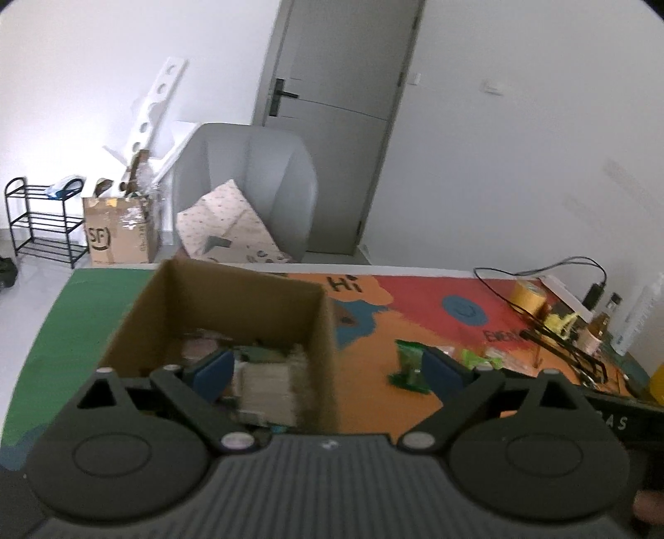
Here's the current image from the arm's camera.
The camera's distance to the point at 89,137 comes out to 1.3 m.
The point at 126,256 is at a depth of 1.5 m.
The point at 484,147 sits 1.1 m from the camera.
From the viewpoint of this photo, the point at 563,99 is 0.7 m away.
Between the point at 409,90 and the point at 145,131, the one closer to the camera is the point at 145,131.
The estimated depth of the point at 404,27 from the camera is 1.5 m.
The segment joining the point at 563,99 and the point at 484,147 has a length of 0.4 m.
